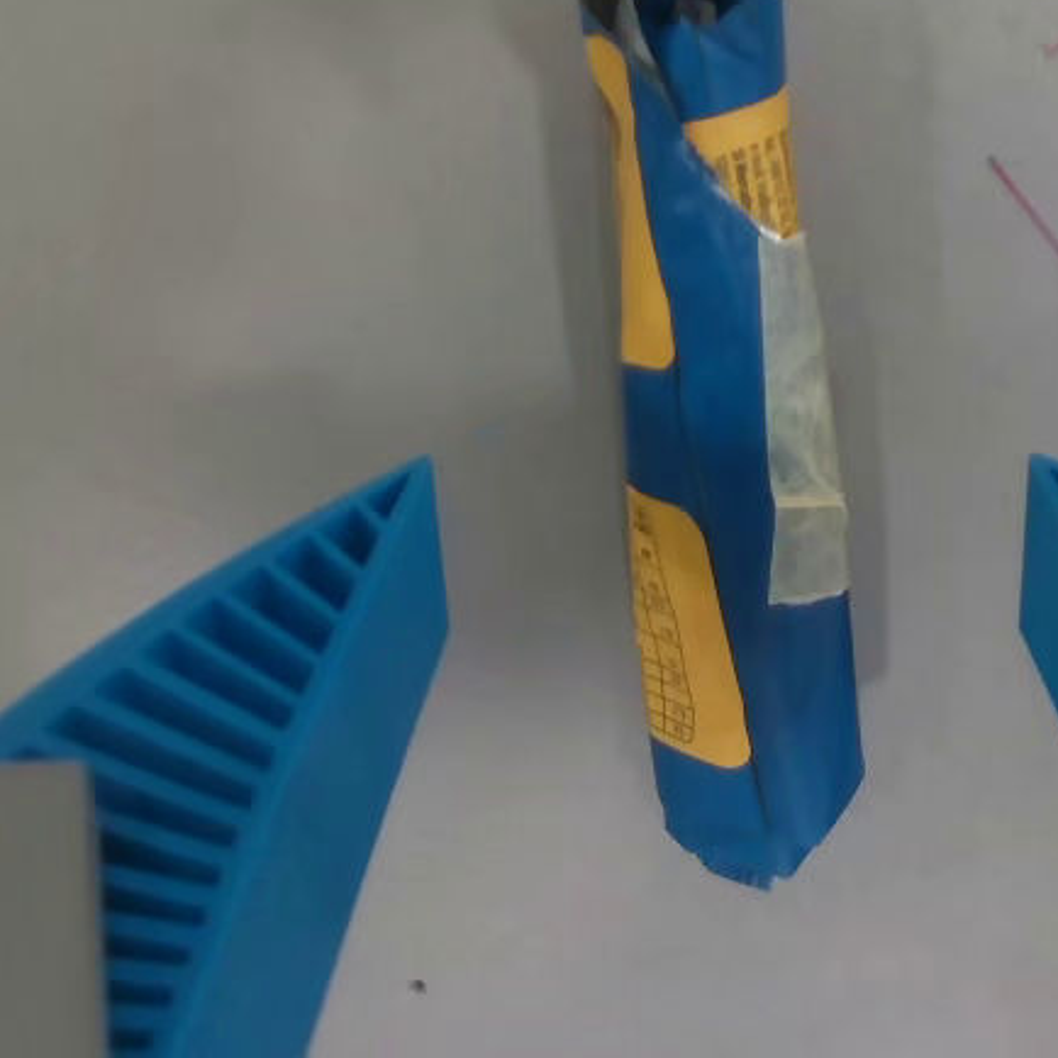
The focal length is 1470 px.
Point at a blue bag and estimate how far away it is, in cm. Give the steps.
Position in the image: (737, 520)
Edges: (627, 423), (831, 404)
Size in the image = √((831 - 627)² + (423 - 404)²) = 205 px
Physical size ≈ 3.2 cm
Distance = focal length × physical size / size in the image = 1470 × 3.2 / 205 = 22.9 cm
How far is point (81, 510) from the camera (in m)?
0.26
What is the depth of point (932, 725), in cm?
27.7
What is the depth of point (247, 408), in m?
0.25
